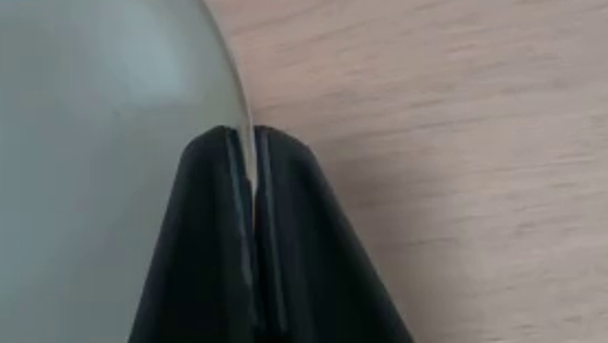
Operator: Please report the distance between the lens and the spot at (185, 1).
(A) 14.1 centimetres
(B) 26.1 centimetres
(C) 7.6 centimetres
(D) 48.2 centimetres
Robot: A
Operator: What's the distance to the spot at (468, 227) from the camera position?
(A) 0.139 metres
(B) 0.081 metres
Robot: A
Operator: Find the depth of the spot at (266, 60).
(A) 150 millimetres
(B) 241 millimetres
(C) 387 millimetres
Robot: A
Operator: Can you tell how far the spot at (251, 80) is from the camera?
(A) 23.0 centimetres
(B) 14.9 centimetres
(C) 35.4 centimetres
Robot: B
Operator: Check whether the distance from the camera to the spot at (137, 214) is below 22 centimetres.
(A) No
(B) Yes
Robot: B
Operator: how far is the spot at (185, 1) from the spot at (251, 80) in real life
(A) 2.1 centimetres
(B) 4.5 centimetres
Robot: A
